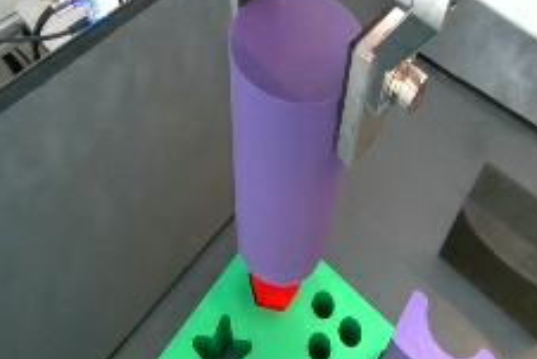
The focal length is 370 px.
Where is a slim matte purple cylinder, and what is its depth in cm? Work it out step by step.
Pixel: (288, 46)
Endpoints: (235, 129), (333, 142)
Apparent span = √((333 - 235)² + (142 - 129)²) = 99 px
Real span ≈ 3.9 cm
Depth = focal length × real span / apparent span = 370 × 3.9 / 99 = 14.6 cm
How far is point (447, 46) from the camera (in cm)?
58.0
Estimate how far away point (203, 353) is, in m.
0.38
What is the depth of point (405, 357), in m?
0.25
